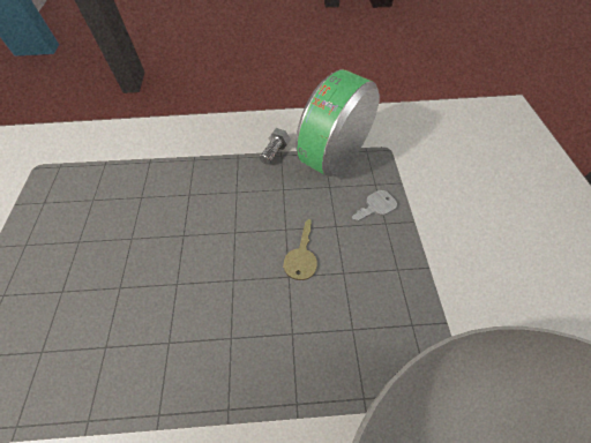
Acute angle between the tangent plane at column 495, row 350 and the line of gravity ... 32°
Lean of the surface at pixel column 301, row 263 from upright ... 90°
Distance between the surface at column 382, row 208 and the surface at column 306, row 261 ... 8 cm
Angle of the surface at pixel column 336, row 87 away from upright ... 80°
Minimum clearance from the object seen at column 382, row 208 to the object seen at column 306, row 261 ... 4 cm
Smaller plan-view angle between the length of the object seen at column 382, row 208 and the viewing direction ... 59°
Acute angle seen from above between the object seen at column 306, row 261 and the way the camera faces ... 3°
